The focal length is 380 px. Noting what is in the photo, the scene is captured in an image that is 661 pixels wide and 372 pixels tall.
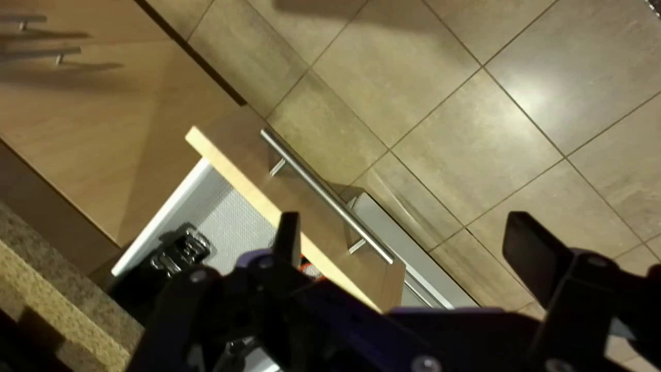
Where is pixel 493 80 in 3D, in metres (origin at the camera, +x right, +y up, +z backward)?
(0.452, 0.300, -1.069)

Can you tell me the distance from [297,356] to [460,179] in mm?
1178

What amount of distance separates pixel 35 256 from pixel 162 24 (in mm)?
972

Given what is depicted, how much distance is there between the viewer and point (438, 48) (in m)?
1.071

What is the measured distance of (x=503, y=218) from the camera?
3.988 ft

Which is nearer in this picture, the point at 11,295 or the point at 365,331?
the point at 365,331

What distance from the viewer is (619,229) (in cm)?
113.9

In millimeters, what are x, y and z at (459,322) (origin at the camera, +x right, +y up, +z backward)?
(31, -33, -93)

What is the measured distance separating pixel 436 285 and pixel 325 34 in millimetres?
848

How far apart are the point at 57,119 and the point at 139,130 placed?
15.3 cm

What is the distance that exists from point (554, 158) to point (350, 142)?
60.7cm

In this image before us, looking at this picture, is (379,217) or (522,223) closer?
(522,223)

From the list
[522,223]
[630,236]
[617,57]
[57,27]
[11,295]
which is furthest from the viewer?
[630,236]

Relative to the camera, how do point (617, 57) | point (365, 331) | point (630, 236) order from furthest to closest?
point (630, 236), point (617, 57), point (365, 331)

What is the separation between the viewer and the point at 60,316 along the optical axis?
492 millimetres

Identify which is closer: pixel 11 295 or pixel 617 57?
pixel 11 295

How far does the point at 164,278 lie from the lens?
0.613 m

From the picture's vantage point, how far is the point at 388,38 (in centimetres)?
109.2

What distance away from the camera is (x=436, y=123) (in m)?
1.153

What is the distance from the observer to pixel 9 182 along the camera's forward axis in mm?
551

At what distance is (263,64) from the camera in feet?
3.993

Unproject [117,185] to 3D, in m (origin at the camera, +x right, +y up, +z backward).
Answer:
(-0.386, 0.002, -0.681)

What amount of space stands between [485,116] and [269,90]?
26.60 inches
